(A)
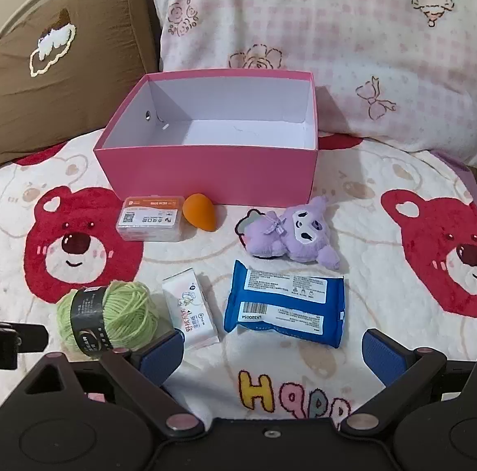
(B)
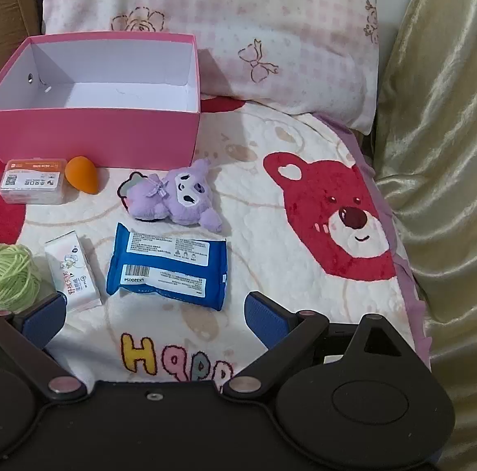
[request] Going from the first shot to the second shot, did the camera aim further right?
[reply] yes
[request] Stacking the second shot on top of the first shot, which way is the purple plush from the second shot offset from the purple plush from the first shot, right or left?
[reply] left
